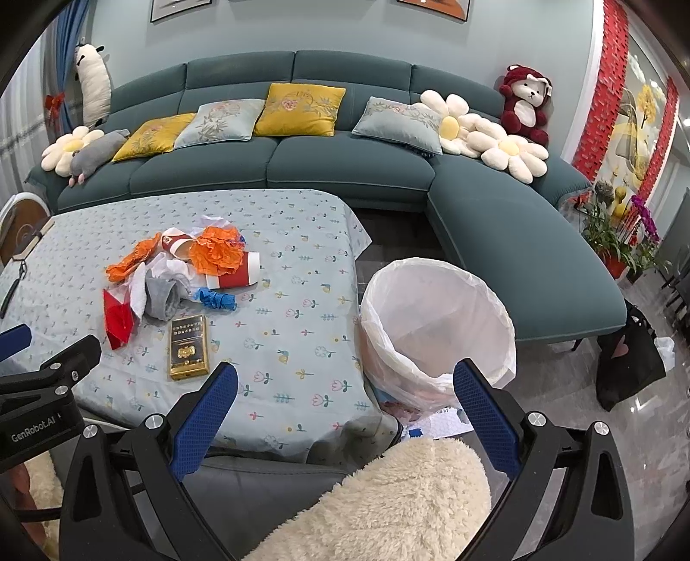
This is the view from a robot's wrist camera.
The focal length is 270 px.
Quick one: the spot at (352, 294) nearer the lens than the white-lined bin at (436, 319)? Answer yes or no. yes
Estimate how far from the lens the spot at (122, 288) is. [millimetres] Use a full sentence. The camera is separated from the spot at (122, 288) by 357 millimetres.
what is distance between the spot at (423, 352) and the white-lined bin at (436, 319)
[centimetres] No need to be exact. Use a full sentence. Between the spot at (423, 352) and the white-lined bin at (436, 319), the distance is 10 centimetres.
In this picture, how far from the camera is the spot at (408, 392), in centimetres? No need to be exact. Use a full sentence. The distance from the camera to the spot at (408, 392) is 34 centimetres.
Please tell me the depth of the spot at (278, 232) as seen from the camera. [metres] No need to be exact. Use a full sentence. The camera sees the spot at (278, 232) at a depth of 0.52 metres.
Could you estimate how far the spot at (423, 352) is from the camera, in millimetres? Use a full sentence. Seen from the camera, the spot at (423, 352) lies at a depth of 587 millimetres.
